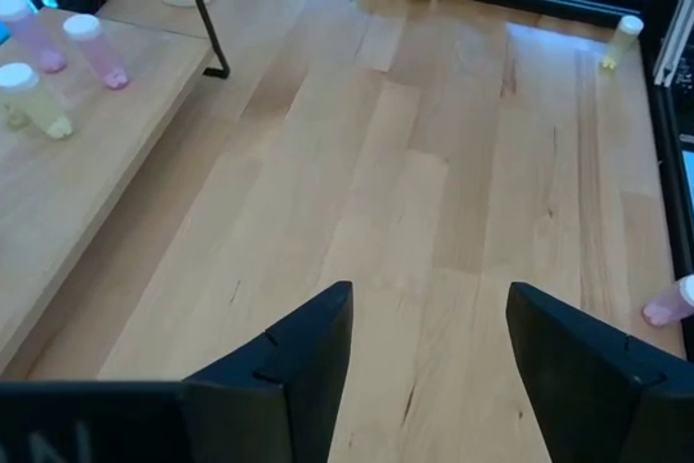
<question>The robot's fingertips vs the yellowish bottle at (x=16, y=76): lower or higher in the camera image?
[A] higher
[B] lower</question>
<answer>B</answer>
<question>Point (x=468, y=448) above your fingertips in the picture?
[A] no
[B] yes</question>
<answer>A</answer>
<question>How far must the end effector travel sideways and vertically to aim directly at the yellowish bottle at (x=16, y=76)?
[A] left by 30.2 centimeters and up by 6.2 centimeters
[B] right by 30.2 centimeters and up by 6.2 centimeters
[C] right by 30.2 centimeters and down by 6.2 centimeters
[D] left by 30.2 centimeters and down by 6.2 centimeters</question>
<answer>A</answer>
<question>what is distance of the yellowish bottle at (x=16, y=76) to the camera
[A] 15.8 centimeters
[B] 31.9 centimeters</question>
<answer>B</answer>
